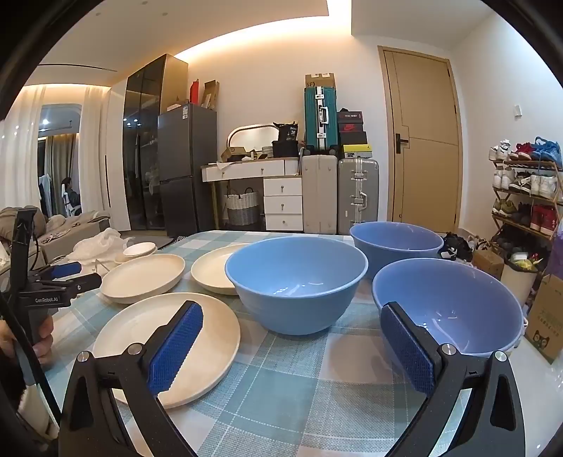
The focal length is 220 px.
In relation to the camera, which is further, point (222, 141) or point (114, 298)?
point (222, 141)

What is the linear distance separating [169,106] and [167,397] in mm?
3366

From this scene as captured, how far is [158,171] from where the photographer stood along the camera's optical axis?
2627 mm

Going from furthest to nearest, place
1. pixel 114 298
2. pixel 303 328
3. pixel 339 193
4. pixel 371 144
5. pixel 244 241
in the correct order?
pixel 371 144 > pixel 339 193 > pixel 244 241 > pixel 114 298 > pixel 303 328

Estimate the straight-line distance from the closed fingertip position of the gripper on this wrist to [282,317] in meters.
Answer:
0.096

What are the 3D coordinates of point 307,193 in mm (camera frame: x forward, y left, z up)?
(2071, -153, 483)

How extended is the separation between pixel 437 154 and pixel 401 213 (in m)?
1.018

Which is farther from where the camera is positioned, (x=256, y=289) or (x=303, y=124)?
(x=303, y=124)

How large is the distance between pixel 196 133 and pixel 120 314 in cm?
268.2

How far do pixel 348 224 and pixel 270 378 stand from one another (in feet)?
6.444

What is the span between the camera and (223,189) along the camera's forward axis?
102.18 inches

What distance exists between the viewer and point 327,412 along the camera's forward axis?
158 millimetres

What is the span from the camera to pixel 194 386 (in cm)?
17.0

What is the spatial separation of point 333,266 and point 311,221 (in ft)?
6.008

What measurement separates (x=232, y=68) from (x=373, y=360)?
11.539 feet

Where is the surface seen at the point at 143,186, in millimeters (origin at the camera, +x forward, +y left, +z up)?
(2797, 2392, 918)

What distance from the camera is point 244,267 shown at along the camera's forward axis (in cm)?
31.1

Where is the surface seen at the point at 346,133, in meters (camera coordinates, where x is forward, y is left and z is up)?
(1.932, -0.553, 1.115)

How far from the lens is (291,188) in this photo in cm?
209.8

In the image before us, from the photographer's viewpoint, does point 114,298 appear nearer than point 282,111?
Yes

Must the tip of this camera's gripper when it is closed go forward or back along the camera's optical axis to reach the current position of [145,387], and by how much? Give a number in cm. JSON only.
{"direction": "back", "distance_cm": 8.5}

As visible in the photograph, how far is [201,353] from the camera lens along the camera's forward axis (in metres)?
0.222

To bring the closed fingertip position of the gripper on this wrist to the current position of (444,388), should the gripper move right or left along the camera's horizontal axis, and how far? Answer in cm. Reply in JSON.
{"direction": "right", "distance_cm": 4.6}

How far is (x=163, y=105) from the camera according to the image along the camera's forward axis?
7.525ft

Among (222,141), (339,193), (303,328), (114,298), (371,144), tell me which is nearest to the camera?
(303,328)

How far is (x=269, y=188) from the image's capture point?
2149 millimetres

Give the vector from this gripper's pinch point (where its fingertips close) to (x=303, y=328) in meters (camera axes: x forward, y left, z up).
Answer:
(0.102, -0.012, -0.060)
